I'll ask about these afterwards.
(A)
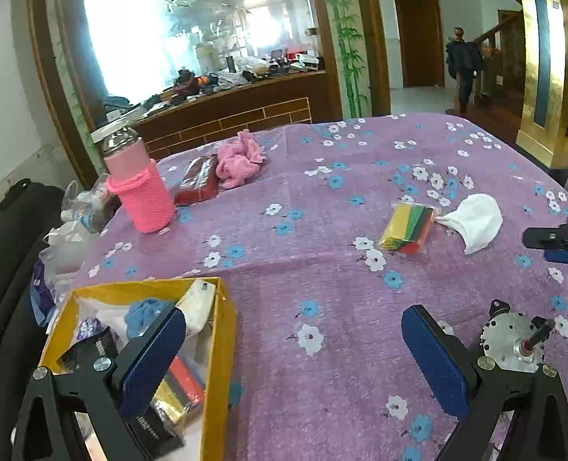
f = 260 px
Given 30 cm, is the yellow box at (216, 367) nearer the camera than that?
Yep

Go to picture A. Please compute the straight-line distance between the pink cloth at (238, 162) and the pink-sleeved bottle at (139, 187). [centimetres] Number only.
18.4

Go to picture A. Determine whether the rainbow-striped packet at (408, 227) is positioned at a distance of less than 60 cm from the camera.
Yep

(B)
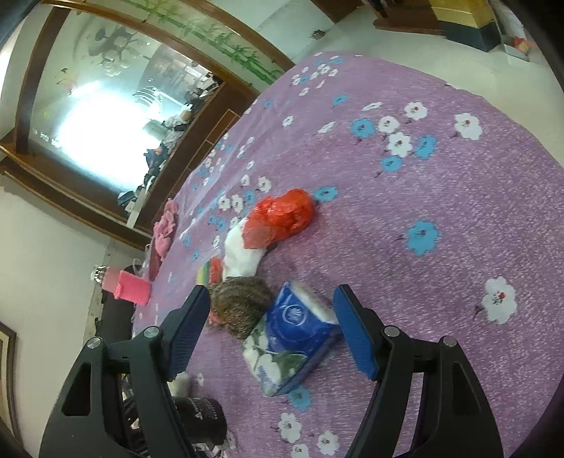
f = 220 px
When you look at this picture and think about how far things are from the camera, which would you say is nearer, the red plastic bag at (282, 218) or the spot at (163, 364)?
spot at (163, 364)

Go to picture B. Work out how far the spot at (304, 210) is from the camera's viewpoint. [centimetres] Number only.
17.6

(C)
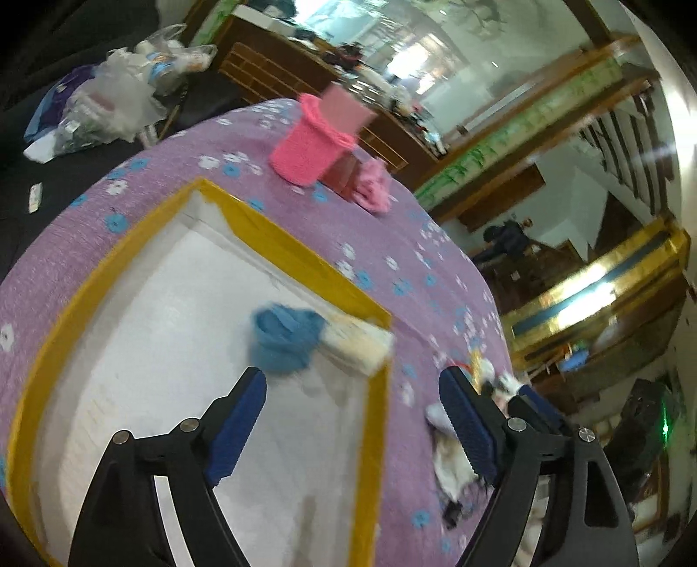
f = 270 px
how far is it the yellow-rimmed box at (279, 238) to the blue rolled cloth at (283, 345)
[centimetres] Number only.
9.6

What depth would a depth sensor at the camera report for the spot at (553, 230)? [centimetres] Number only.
404.6

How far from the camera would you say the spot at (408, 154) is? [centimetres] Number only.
105.9

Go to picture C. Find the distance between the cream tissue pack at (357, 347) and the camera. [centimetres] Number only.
22.7

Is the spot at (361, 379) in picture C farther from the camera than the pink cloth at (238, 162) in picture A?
Nope

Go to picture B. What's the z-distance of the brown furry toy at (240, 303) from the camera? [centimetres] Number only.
15.7

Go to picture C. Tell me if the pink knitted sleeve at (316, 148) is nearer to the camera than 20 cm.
Nope

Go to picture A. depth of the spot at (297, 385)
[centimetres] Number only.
18.7

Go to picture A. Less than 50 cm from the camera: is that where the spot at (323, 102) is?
Nope

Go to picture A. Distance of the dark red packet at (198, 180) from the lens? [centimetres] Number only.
47.3

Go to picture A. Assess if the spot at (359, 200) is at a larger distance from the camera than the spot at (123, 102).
Nope

